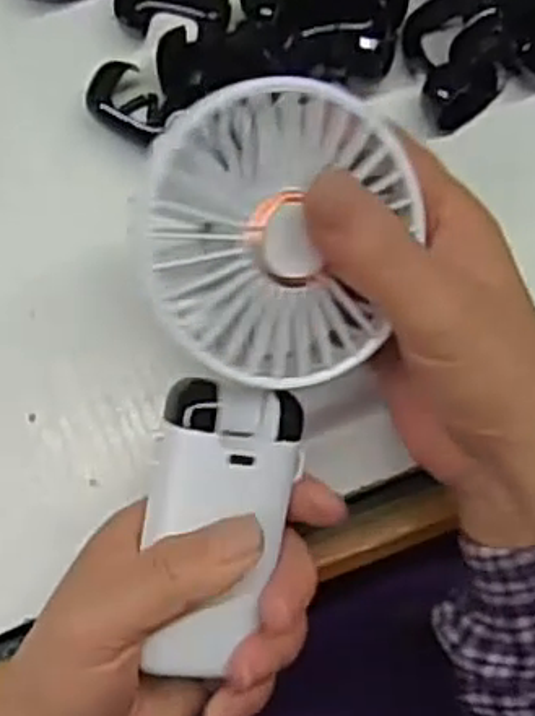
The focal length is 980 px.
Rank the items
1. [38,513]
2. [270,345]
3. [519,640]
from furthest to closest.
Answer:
[38,513], [519,640], [270,345]

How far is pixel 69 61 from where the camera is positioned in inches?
15.57

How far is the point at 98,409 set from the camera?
0.381 m

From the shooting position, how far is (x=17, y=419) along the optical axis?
38.1 cm

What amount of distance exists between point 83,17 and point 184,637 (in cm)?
24.3

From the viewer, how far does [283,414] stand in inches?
12.05

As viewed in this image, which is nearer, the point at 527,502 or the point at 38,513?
the point at 527,502

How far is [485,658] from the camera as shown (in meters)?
0.337

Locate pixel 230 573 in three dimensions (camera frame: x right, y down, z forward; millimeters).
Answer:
(-11, 62, 280)

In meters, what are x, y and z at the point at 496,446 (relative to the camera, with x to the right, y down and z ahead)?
(0.071, 0.027, 0.301)

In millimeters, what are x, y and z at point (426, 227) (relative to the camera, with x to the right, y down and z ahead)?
(49, -39, 304)

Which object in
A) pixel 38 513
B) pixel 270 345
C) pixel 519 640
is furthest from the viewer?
pixel 38 513

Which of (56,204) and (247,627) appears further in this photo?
(56,204)

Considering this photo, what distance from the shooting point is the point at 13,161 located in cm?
39.1

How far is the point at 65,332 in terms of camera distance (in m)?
0.385

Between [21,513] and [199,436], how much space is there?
0.113 m

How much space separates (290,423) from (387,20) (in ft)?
0.566

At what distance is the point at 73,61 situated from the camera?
0.395 metres

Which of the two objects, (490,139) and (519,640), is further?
(490,139)

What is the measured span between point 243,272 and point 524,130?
17.9cm

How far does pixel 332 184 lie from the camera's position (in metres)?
0.265

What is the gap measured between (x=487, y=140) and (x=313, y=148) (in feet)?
0.476

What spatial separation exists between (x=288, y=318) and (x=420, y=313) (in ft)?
0.126
